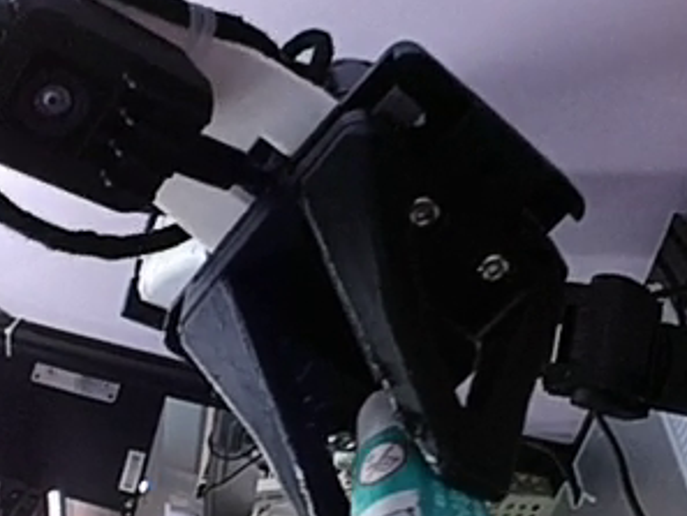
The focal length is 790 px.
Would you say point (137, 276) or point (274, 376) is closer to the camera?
point (274, 376)

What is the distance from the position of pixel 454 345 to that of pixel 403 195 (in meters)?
0.038

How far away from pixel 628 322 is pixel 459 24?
0.951 feet

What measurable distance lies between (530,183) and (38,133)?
0.113 metres

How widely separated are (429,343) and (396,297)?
11 millimetres

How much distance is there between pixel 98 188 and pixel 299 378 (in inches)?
2.32

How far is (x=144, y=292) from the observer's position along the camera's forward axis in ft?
1.676

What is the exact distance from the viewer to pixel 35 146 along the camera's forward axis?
15.4 centimetres

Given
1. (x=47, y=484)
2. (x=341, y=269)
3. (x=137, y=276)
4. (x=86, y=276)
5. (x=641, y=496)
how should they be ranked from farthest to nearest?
(x=47, y=484) > (x=86, y=276) > (x=641, y=496) > (x=137, y=276) > (x=341, y=269)

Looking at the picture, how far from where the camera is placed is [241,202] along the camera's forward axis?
0.201 m

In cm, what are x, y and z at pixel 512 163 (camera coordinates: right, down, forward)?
(4.0, -2.3, 18.5)

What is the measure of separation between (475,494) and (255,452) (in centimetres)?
90.7

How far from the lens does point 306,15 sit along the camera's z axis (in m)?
0.635

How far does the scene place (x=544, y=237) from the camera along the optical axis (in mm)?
186

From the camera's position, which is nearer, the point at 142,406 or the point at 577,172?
the point at 577,172

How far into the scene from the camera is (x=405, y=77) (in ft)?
0.592

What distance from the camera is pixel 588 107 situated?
644 millimetres

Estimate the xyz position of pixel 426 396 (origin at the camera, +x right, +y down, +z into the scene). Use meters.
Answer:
(0.014, 0.023, 0.129)

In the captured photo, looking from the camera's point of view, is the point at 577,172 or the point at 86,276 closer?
the point at 577,172

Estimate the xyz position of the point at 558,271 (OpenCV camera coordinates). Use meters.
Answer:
(0.051, 0.003, 0.182)

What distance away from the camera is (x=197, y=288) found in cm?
19.3

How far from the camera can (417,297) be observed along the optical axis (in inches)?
5.66

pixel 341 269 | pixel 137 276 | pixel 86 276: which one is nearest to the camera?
pixel 341 269
